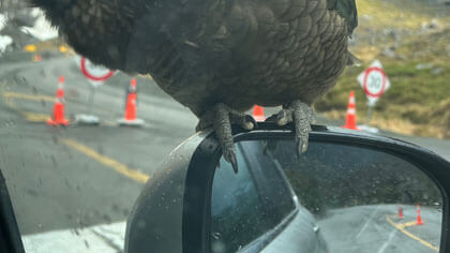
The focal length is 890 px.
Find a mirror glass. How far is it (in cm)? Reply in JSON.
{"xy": [320, 240], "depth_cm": 72.7}
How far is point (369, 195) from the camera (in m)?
0.718
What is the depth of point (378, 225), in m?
0.703
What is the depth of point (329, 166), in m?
0.735
